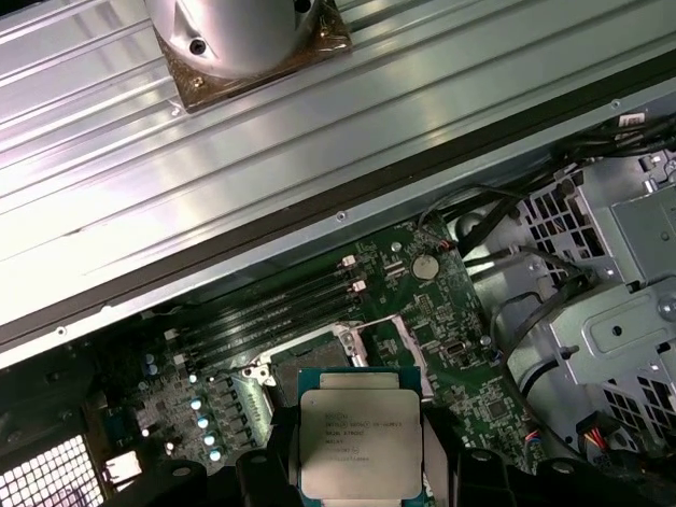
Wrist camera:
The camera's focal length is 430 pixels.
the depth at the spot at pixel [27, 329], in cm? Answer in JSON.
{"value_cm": 19.0}
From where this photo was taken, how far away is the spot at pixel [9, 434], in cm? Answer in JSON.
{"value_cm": 22.3}
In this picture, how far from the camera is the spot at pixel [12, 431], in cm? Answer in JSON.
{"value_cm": 22.6}
